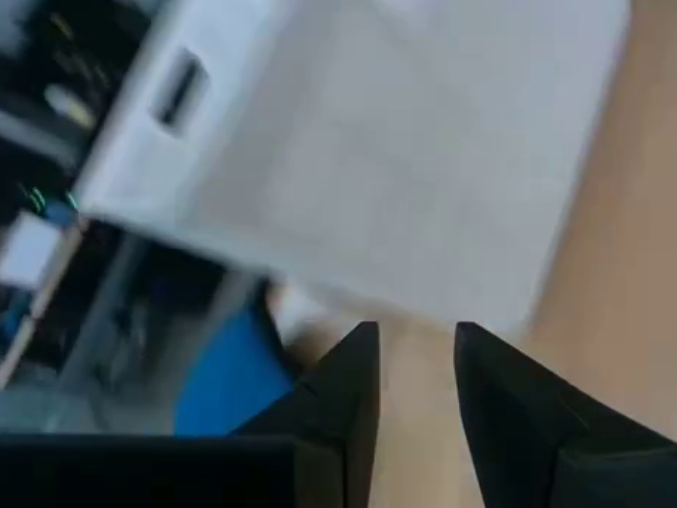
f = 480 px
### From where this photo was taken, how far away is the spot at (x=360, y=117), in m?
Approximately 0.195 m

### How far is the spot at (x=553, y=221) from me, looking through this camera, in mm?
Approximately 285 mm

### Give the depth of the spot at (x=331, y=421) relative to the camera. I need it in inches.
Approximately 2.4 in

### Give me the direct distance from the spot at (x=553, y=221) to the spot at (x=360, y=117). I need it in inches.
Approximately 6.1 in

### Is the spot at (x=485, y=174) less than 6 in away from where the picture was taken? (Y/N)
N

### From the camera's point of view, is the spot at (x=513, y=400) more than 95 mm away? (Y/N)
N

